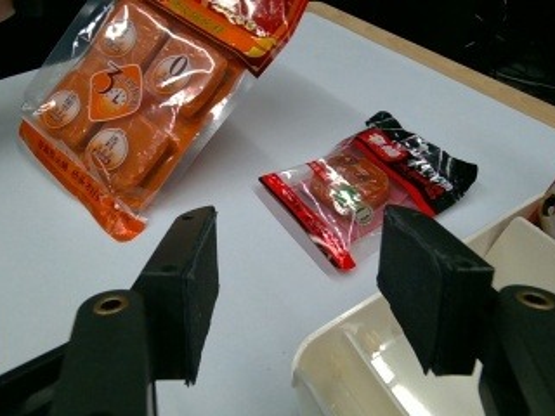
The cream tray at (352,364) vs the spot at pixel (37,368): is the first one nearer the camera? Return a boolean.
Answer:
False
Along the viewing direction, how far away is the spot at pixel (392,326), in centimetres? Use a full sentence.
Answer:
From the viewpoint of this photo, the spot at pixel (392,326) is 22 cm away.
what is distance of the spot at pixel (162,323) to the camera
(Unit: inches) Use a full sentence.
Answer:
From where the picture was taken, the spot at pixel (162,323) is about 3 in away.
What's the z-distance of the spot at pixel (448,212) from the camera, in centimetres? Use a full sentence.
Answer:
Measured from the camera, the spot at pixel (448,212) is 31 cm away.
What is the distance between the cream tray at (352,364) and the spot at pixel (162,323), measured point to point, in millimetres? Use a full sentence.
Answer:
The estimated distance from the spot at pixel (162,323) to the cream tray at (352,364) is 139 mm.
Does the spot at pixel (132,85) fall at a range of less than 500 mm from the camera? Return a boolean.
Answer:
True
